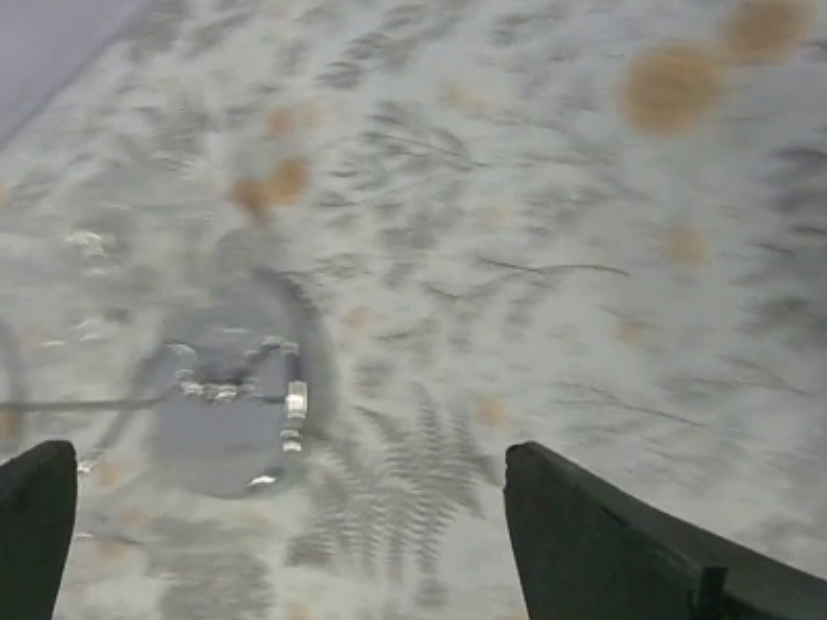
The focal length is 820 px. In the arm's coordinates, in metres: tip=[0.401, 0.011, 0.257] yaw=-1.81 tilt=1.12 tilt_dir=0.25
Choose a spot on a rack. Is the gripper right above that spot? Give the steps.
Rack: pixel (224, 408)
Going straight down, the gripper lands at: (731, 418)
Gap right in the picture: about -0.283 m
Gap up in the picture: about 0.001 m
Picture right, in the arm's axes = (cos(yaw), sin(yaw)) = (cos(-1.81), sin(-1.81)) = (-0.237, -0.972)
Picture up, in the arm's axes = (-sin(yaw), cos(yaw)) = (0.972, -0.237)
Move = gap right * picture right + gap up * picture up = -0.283 * (-0.237, -0.972) + 0.001 * (0.972, -0.237) = (0.068, 0.275) m
New position = tip + move = (0.401, 0.011) + (0.068, 0.275) = (0.469, 0.286) m
Distance to move = sqrt(0.068^2 + 0.275^2) = 0.283 m
Lined up (within 0.02 m)? 0.283 >= 0.02, so no
